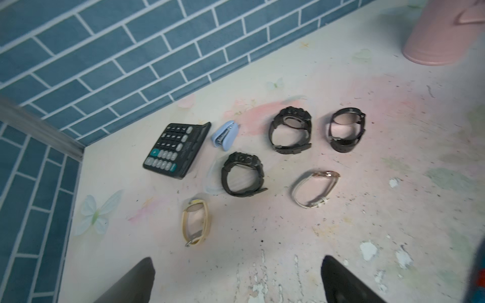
What forward distance along the tool axis separates the fingertips from the watch at <238, 158>? Use a full sentence.
Answer:
Along the gripper's pointing direction, the watch at <238, 158> lies ahead of the fingertips by 190 mm.
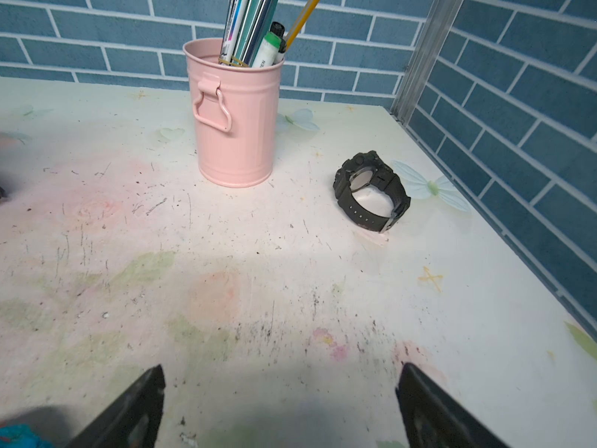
What forward distance along the tool axis separates the fingertips from the pink pencil cup? Use a full sentence.
Answer:
Along the gripper's pointing direction, the pink pencil cup lies ahead of the fingertips by 194 mm.
